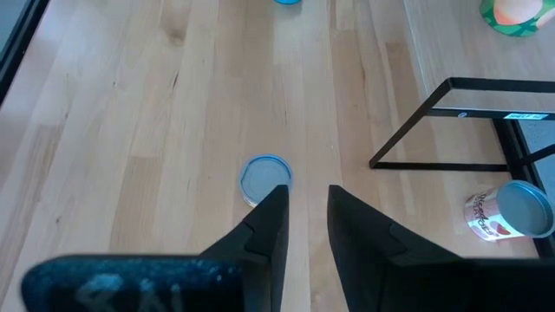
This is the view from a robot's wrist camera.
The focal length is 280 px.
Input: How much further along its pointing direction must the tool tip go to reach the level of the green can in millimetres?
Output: About 223 mm.
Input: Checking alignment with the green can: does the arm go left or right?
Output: Right.
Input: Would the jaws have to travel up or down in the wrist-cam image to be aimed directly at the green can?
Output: Up.
